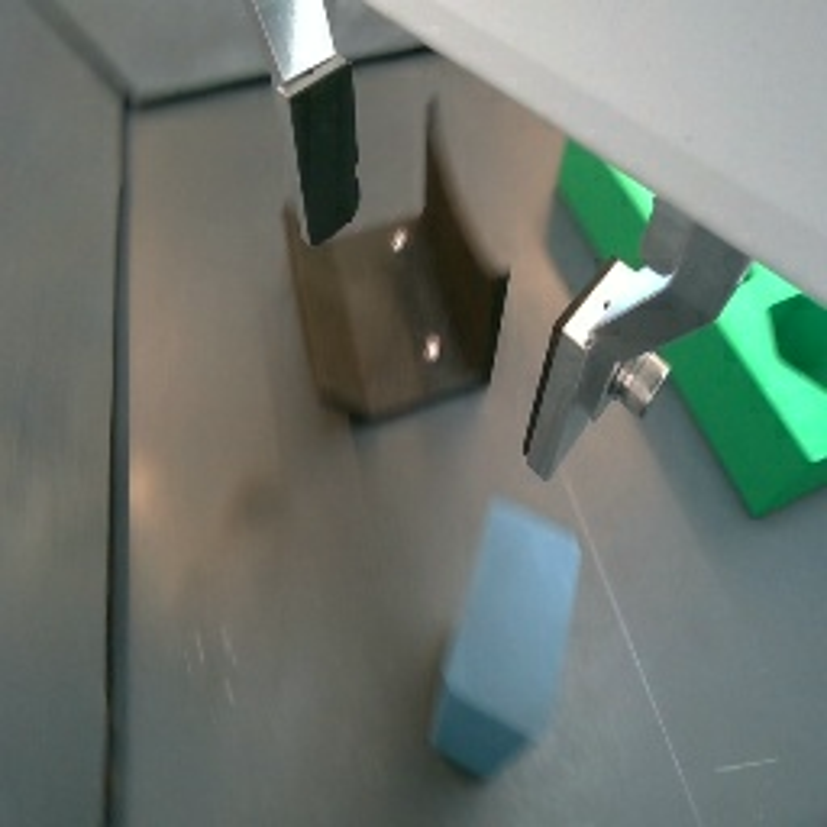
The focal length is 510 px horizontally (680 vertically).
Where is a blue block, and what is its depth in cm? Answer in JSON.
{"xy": [502, 670], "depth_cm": 15.1}
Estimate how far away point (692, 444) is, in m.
0.299
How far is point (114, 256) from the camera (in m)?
0.356
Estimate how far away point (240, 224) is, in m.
0.379
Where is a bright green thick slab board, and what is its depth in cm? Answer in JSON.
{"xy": [754, 379], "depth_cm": 26.0}
